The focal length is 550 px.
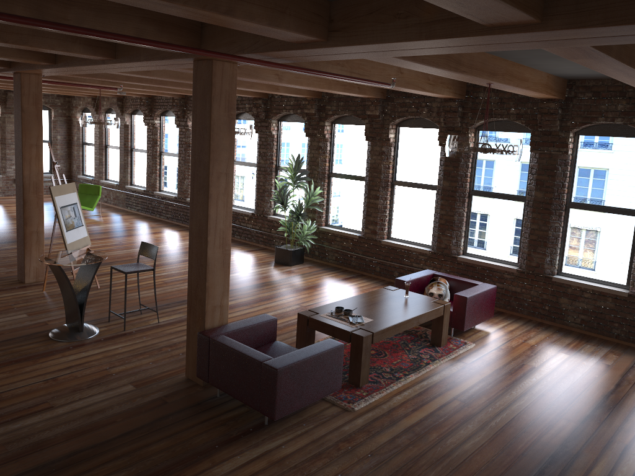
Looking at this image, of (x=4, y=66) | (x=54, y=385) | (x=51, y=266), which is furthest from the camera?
(x=4, y=66)

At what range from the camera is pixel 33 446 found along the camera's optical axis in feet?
13.8

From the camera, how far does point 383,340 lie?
673cm

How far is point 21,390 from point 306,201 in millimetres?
5966

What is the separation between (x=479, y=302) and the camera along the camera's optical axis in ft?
23.2

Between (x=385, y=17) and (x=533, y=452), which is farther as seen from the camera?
(x=533, y=452)

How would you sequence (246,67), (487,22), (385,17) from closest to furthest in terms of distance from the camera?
1. (487,22)
2. (385,17)
3. (246,67)

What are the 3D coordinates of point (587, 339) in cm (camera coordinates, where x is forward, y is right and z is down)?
(726, 357, 168)

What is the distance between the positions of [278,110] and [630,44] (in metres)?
7.70

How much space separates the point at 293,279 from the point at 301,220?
1.29 meters

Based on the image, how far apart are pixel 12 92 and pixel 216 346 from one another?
47.7ft

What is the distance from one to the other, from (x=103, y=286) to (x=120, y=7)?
205 inches

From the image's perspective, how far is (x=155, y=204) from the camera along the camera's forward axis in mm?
14449

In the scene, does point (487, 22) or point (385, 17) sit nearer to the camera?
point (487, 22)

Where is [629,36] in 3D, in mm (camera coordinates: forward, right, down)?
(2831, 1606, -909)

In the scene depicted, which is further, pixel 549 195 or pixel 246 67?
pixel 549 195

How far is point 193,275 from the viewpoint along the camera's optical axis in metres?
5.28

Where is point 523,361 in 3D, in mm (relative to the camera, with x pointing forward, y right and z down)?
(6391, 2399, 1735)

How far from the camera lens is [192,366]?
5397 mm

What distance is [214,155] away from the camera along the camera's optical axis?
502cm

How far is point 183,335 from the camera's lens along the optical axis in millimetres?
6564

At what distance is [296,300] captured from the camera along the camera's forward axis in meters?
8.16

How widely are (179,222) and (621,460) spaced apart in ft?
36.6
